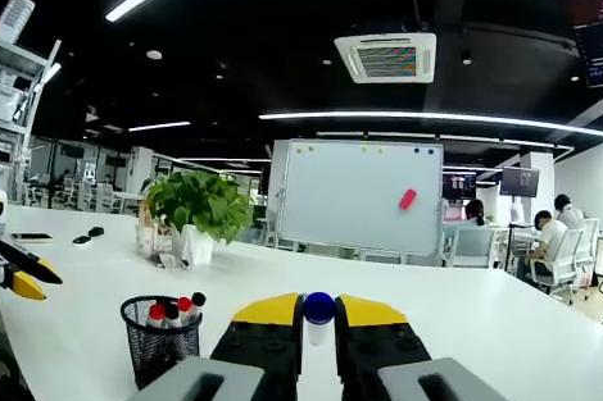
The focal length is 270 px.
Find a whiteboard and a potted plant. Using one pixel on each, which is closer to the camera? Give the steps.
Whiteboard: pixel (359, 195), depth ≈ 145.3 cm
Potted plant: pixel (199, 205), depth ≈ 74.6 cm
Depths: 74.6 < 145.3
Answer: potted plant
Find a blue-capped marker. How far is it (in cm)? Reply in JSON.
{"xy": [318, 309], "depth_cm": 10.6}
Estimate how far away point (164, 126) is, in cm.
500.5
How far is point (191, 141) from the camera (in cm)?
539.2
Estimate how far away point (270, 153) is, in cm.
538.8
